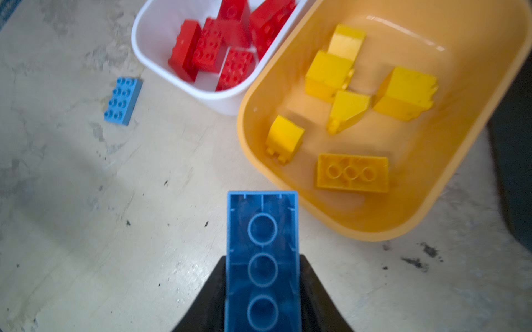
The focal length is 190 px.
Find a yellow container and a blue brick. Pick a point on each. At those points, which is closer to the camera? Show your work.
Yellow container: at (464, 42), depth ≈ 19.0 cm
Blue brick: at (263, 302), depth ≈ 7.7 cm
Compare the depths: 7.7 < 19.0
Closer to the camera: blue brick
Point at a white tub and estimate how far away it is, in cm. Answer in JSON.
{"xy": [161, 16], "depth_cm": 22.4}
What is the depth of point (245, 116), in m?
0.165
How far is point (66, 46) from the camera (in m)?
0.312
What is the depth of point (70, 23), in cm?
32.2
